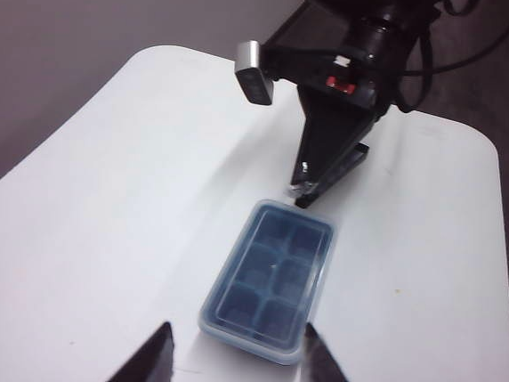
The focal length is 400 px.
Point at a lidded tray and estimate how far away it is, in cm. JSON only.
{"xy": [269, 280], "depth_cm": 28.3}
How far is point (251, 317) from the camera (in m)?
0.265
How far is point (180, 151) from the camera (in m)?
0.409
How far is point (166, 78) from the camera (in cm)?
50.4
